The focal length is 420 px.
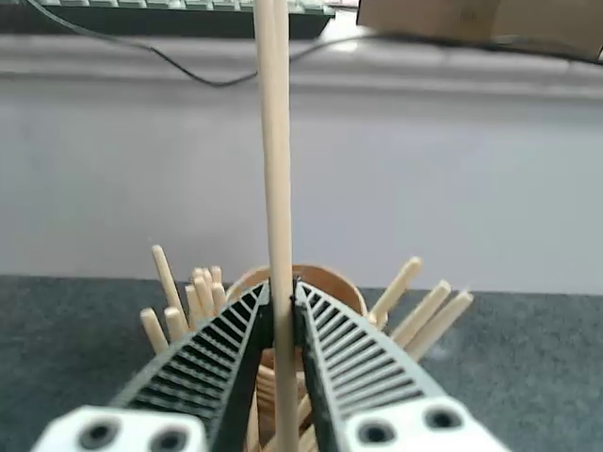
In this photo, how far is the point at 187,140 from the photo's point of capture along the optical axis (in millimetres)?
437

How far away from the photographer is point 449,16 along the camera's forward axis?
356 millimetres

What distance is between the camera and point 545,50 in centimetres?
38.3

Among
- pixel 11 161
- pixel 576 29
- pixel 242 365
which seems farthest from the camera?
pixel 11 161

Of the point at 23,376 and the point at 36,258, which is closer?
the point at 23,376

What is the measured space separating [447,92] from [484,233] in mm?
183

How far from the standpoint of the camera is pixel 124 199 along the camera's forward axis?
1.571 feet

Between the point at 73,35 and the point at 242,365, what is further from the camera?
the point at 73,35

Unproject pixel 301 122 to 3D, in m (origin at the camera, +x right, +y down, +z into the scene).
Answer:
(0.000, -0.105, 0.427)

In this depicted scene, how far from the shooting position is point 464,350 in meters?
0.424

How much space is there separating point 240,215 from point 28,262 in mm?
275

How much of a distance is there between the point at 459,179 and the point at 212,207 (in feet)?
0.906

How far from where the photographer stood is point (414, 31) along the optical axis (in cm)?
37.5

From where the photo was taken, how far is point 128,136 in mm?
434

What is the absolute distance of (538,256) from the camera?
0.523 m

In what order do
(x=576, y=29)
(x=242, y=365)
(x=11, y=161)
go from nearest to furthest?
(x=242, y=365) < (x=576, y=29) < (x=11, y=161)

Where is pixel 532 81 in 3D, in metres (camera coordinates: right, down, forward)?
(0.217, -0.136, 0.400)

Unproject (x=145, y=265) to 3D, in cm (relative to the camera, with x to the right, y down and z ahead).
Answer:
(-19.5, 4.8, 53.3)

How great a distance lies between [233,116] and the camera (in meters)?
0.422

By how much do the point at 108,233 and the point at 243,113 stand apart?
224 mm

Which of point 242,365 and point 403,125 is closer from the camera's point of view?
point 242,365

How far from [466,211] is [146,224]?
371mm

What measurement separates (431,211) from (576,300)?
0.621ft
